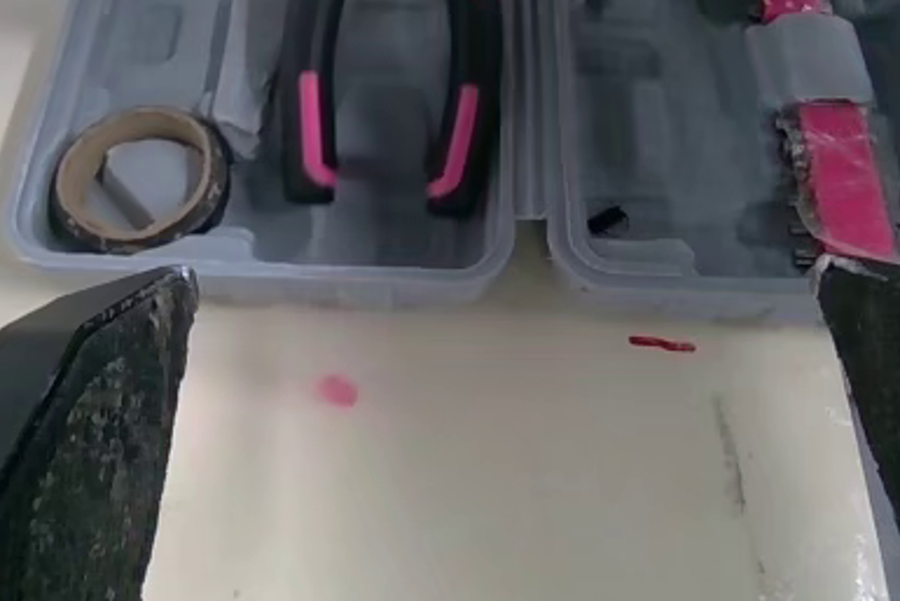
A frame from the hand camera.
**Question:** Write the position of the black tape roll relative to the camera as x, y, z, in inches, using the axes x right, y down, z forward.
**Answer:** -3.4, -0.1, 8.9

